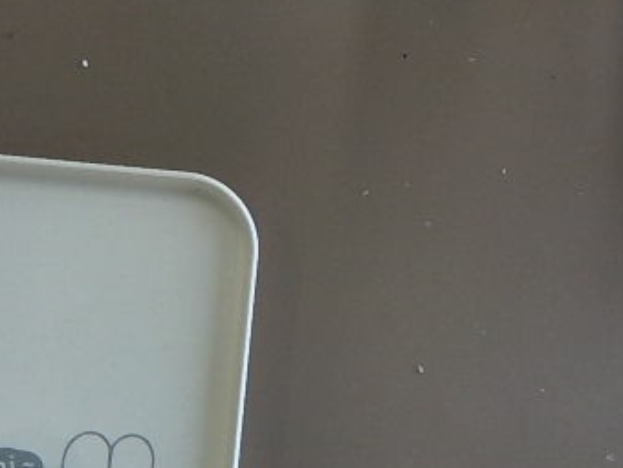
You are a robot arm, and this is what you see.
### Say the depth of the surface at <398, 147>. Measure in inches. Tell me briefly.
It's roughly 15.5 inches from the lens.

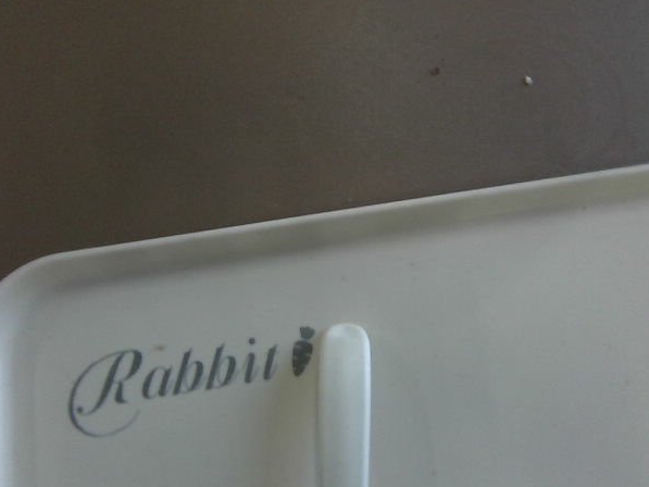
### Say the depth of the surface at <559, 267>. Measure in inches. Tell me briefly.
It's roughly 7.1 inches from the lens.

